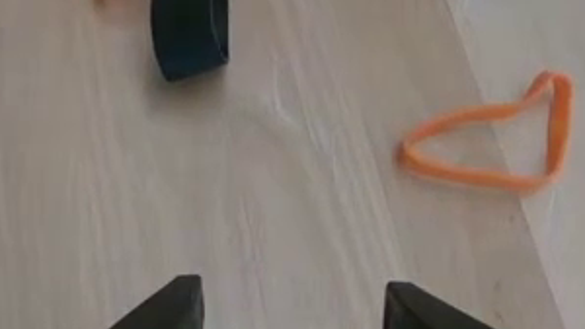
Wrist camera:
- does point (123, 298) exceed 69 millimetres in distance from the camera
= yes
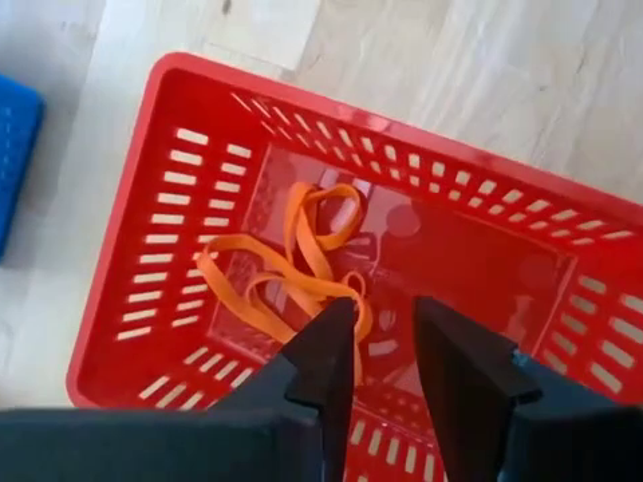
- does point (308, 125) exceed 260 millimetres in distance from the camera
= no
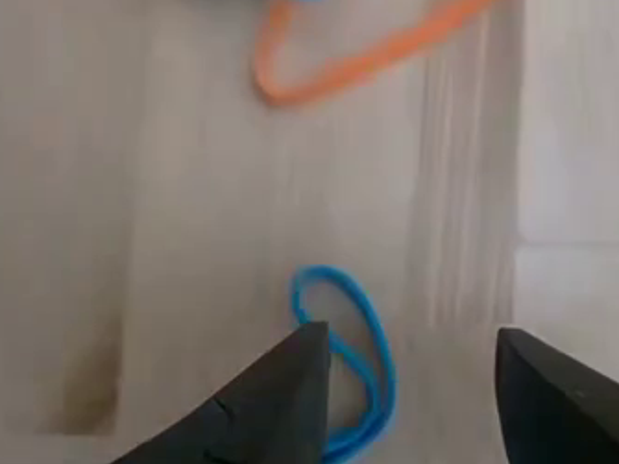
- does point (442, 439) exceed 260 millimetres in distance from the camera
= no
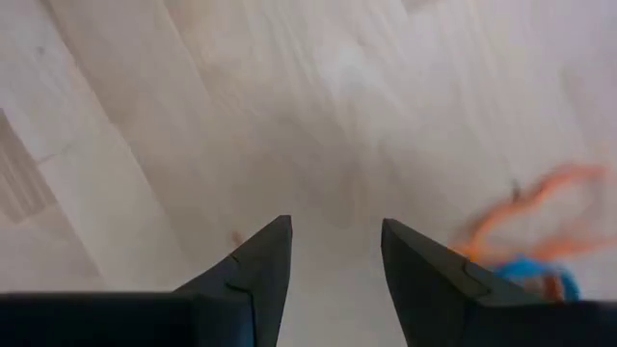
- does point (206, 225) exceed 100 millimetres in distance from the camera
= yes
